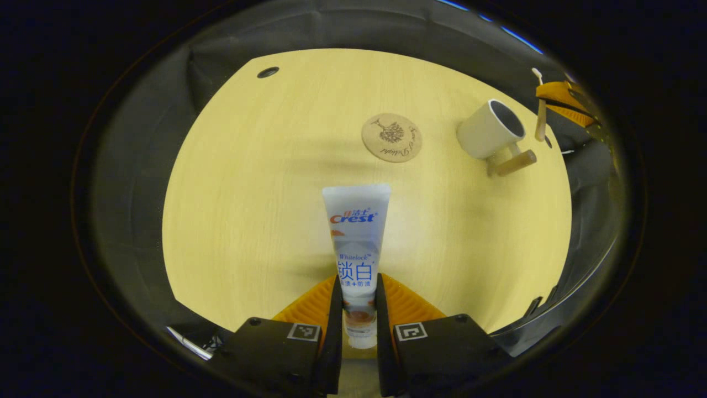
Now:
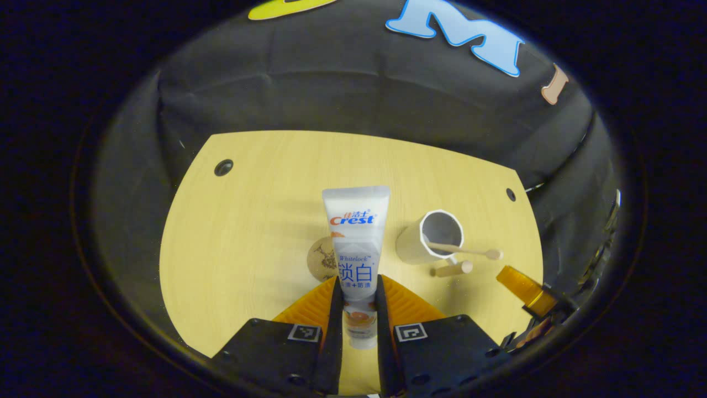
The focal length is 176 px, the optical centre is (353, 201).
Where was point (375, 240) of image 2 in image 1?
moved
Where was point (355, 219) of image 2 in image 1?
moved
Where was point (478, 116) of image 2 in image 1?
[513, 64]
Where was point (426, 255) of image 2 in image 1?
[501, 126]
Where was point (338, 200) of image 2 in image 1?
moved
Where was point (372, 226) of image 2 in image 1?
moved
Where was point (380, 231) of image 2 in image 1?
moved
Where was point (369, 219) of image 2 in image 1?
moved
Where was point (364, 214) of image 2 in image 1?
moved
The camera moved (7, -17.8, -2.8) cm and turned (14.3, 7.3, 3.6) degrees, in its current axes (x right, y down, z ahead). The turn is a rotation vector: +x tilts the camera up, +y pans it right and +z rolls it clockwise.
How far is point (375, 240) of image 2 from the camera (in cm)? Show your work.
In image 1: it moved, so can't triangulate
Estimated depth ~ 9.8 cm
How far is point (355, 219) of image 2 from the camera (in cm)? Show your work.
In image 1: it moved, so can't triangulate
Estimated depth ~ 9.6 cm
